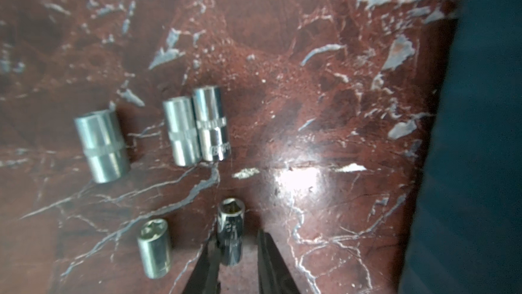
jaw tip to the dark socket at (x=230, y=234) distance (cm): 1.1
